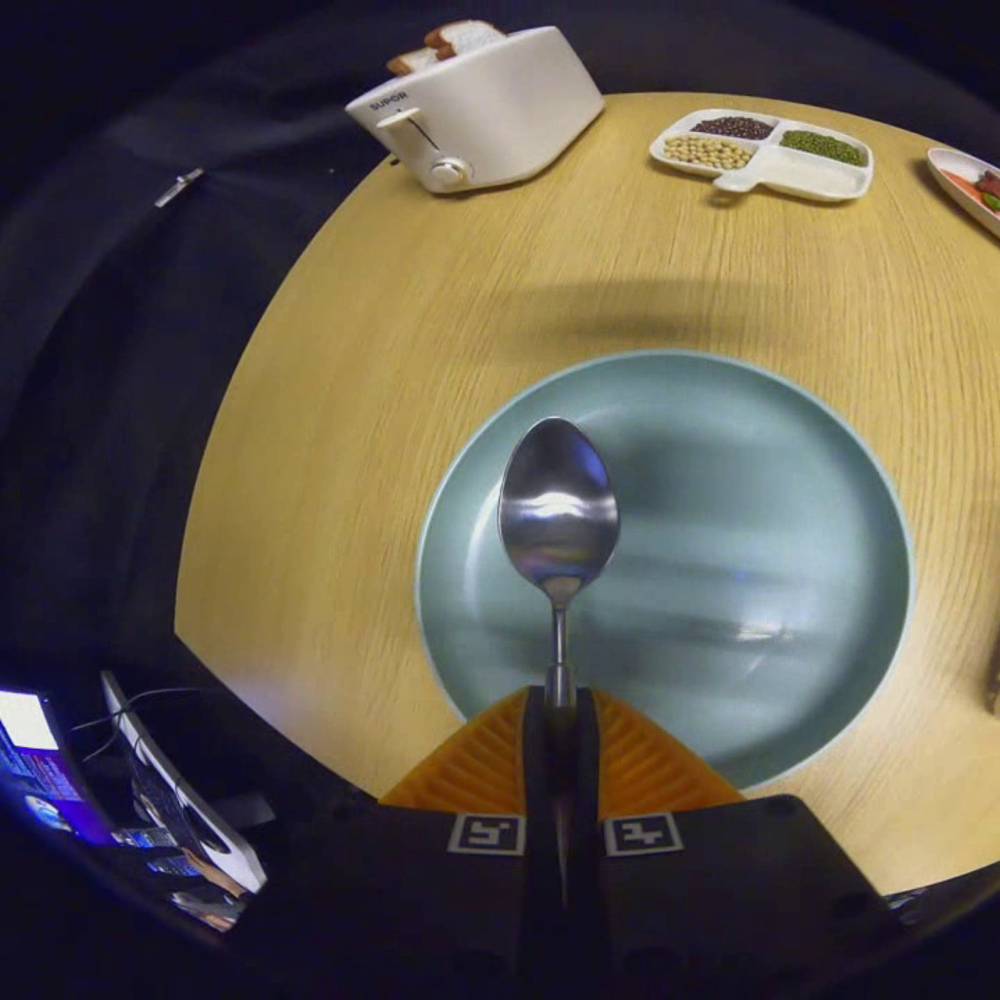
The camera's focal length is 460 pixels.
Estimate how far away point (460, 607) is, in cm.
19.7
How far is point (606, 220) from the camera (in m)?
0.24
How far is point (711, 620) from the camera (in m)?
0.17
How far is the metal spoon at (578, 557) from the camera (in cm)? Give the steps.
Real span ≈ 3.0 cm
Edges: (521, 573), (613, 548)
Span in pixels = √((613 − 521)² + (573 − 548)²) = 95 px
Distance from the camera = focal length × real span ÷ span in pixels = 460 × 3.0 ÷ 95 = 14.5 cm
